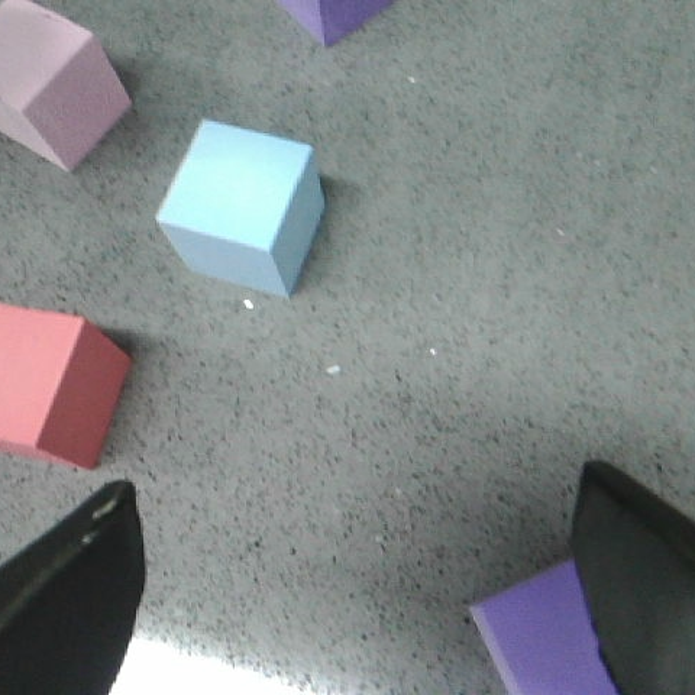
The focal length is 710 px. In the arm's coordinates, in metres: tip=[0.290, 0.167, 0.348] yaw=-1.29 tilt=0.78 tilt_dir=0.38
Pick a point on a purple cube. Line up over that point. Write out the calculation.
Purple cube: at (535, 626)
Going straight down, the gripper lands at: (420, 603)
Error right in the picture ≈ 0.044 m
Error up in the picture ≈ -0.011 m
Picture right, in the arm's axes = (cos(yaw), sin(yaw)) = (cos(-1.29), sin(-1.29)) = (0.277, -0.961)
Picture up, in the arm's axes = (-sin(yaw), cos(yaw)) = (0.961, 0.277)
Move = error right × picture right + error up × picture up = 0.044 × (0.277, -0.961) + (-0.011) × (0.961, 0.277) = (0.002, -0.045) m
Target = tip + move = (0.290, 0.167) + (0.002, -0.045) = (0.292, 0.122) m
Distance to move = √(0.002² + (-0.045)²) = 0.045 m
Lined up to begin with (within 0.02 m)? 0.045 ≥ 0.02, so no
